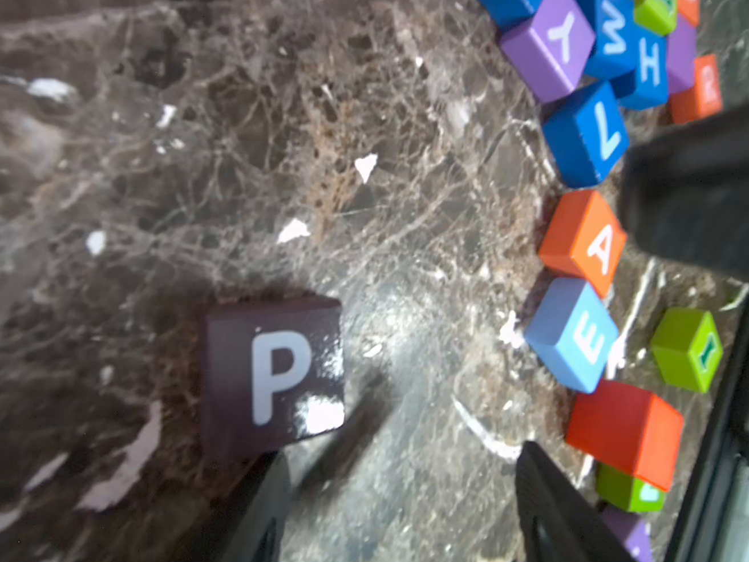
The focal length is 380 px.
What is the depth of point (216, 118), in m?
0.09
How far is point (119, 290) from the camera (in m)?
0.08
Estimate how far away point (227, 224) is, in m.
0.09
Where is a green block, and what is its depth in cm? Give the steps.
Position in the image: (686, 346)
Opposite edges: (671, 385), (702, 310)
Apparent size = √((702 − 671)² + (385 − 310)²) = 81 px
Actual size ≈ 4.0 cm
Distance from the camera = focal length × actual size ÷ apparent size = 380 × 4.0 ÷ 81 = 18.8 cm
